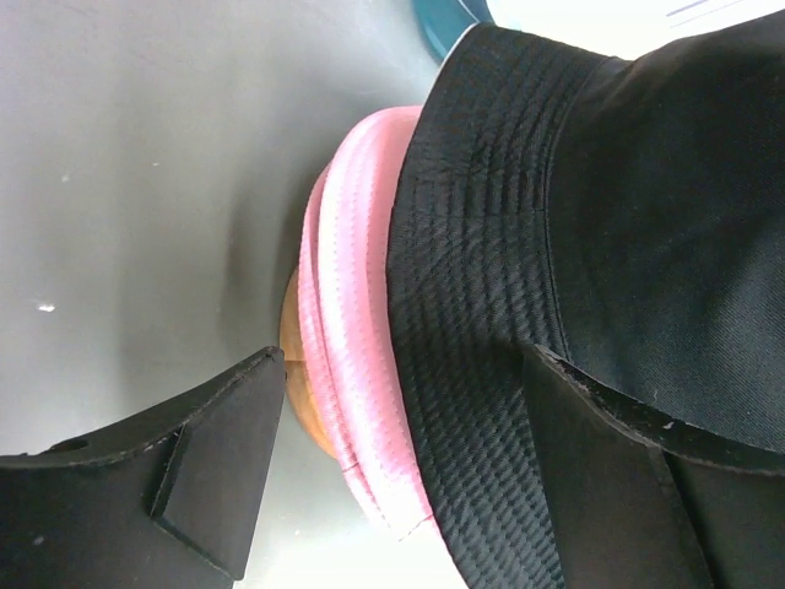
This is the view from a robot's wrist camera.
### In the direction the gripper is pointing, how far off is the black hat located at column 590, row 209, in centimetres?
4.4 centimetres

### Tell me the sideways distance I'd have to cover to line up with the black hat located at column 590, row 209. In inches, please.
right: 2.5 inches

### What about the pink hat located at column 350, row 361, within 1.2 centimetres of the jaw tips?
no

